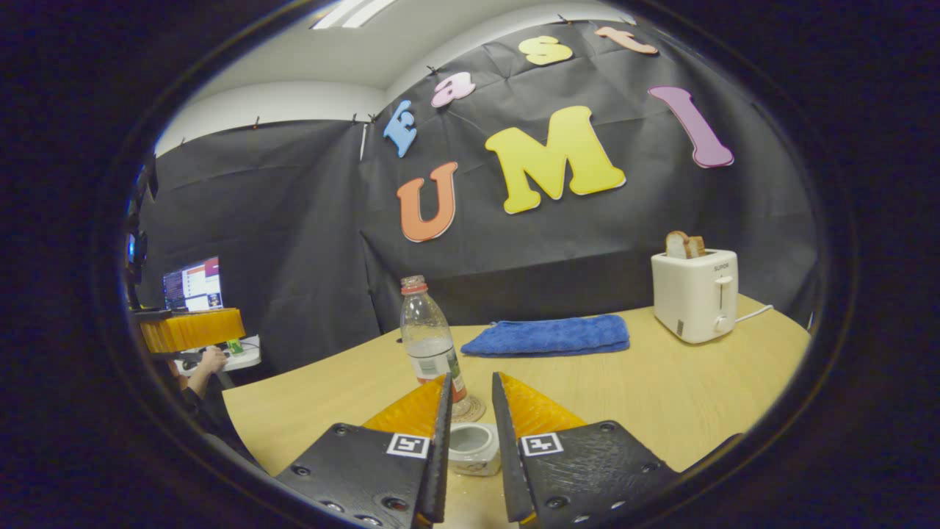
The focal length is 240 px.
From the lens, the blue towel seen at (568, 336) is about 444 millimeters away.
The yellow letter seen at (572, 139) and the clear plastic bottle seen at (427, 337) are 654 millimeters apart.
